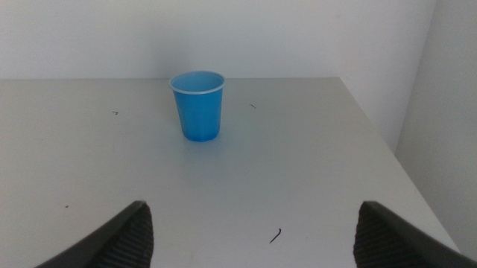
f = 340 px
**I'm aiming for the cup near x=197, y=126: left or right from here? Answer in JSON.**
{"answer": "left"}

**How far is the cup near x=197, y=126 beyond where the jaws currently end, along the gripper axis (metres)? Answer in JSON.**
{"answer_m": 0.31}

